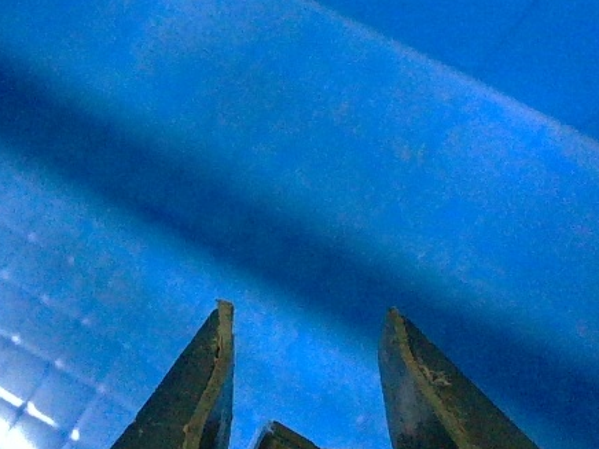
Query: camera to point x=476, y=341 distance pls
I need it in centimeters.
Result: approx. 27.4 centimeters
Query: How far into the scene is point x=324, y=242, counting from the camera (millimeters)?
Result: approx. 279 millimeters
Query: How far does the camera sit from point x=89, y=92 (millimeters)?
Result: approx. 282 millimeters
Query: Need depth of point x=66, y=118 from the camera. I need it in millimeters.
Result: approx. 275 millimeters
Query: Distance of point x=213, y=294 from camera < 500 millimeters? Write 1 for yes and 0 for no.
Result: 1
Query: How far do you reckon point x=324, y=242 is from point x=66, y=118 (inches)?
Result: approx. 5.8 inches
